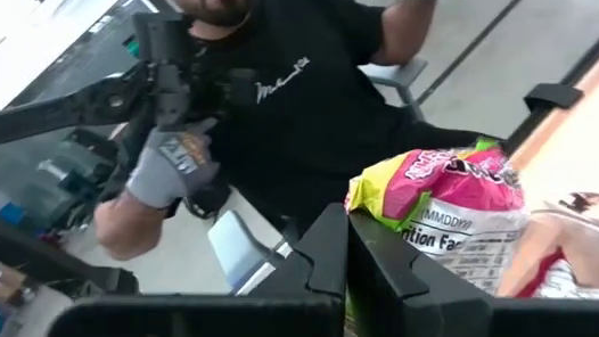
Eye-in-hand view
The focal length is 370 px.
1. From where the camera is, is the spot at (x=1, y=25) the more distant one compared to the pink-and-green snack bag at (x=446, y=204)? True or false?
true
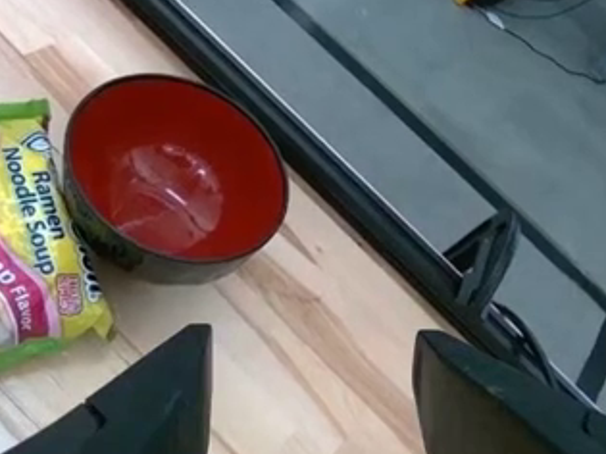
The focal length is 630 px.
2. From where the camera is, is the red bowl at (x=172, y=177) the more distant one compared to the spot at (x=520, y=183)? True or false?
false
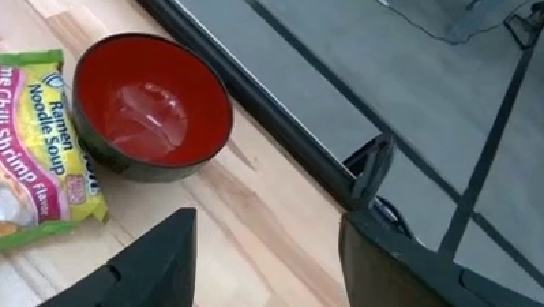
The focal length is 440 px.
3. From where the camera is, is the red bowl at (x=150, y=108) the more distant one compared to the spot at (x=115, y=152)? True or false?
true
